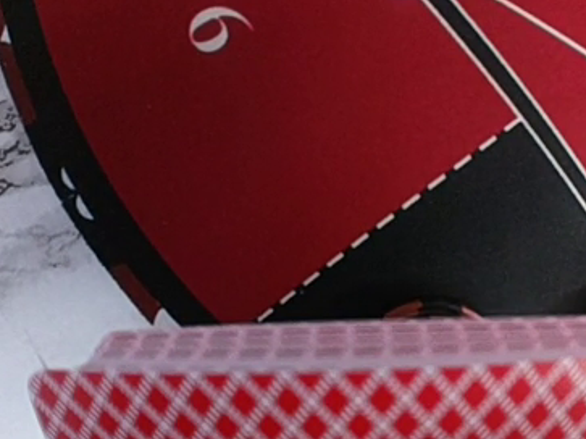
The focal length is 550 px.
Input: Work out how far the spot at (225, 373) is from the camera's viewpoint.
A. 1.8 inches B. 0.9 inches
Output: A
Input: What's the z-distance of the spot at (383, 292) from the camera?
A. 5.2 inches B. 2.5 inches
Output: A
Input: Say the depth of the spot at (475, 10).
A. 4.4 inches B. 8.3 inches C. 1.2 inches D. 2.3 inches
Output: A
